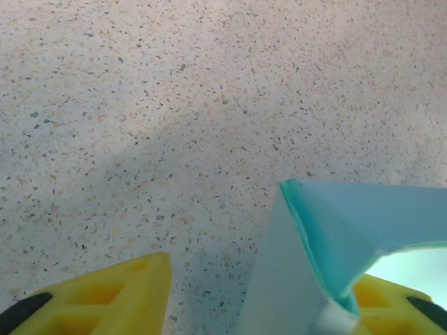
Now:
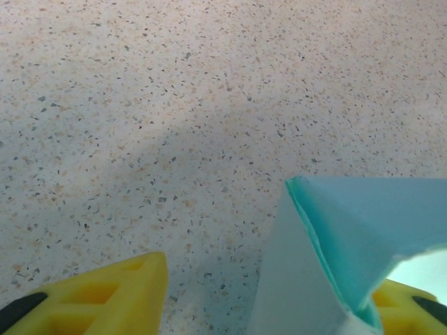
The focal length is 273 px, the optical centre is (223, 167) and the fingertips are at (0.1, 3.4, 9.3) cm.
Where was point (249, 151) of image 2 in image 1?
[246, 166]
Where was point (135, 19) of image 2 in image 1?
[129, 29]
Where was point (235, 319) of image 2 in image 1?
out of view
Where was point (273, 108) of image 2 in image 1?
[268, 121]
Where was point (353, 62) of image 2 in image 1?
[346, 73]
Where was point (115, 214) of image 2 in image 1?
[113, 234]
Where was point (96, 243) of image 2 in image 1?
[94, 265]
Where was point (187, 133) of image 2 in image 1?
[183, 148]
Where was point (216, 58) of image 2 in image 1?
[211, 70]
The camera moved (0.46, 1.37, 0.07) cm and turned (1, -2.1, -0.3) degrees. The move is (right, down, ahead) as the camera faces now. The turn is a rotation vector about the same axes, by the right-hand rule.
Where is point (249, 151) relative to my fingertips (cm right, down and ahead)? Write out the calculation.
Match in image 1: (246, 166)
Lens distortion: small
Corrected for the turn = (246, 166) rotated by (-1, 2.1, 0.3) degrees = (256, 171)
Parallax in y = 171 − 151 = 20 px
Pixels from centre = 171 − 167 = 4 px
Depth = (focal length × move down − pixels from centre × move ahead) / parallax = (273 × 1.37 − 4 × 0.07) / 20 = (374.01 − 0.28) / 20 = 373.73 / 20 = 18.7 cm
Right of the camera = (x − centre x) × depth / focal length = (249 − 223) × 18.7 / 273 = 1.8 cm
Down from the camera = (y − centre y) × depth / focal length = (151 − 167) × 18.7 / 273 = -1.1 cm
Offset = (right, down, depth) − fingertips = (1.8, -1.1, 18.7) − (0.1, 3.4, 9.3) = (1.7, -4.5, 9.4) cm
Is that point where the fingertips would close? no
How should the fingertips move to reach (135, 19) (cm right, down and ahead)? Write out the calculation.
Match in image 1: (129, 29)
Lens distortion: small
Corrected for the turn = (129, 29) rotated by (-1, 2.1, 0.3) degrees = (141, 36)
Parallax in y = 36 − 19 = 17 px
Pixels from centre = 36 − 167 = -131 px
Depth = (focal length × move down − pixels from centre × move ahead) / parallax = (273 × 1.37 − (-131) × 0.07) / 17 = (374.01 − (-9.17)) / 17 = 383.18 / 17 = 22.5 cm
Right of the camera ≈ -7.3 cm
Down from the camera ≈ -12.4 cm
Offset = (right, down, depth) − fingertips = (-7.3, -12.4, 22.5) − (0.1, 3.4, 9.3) = (-7.4, -15.8, 13.2) cm
Is that point where the fingertips would close? no
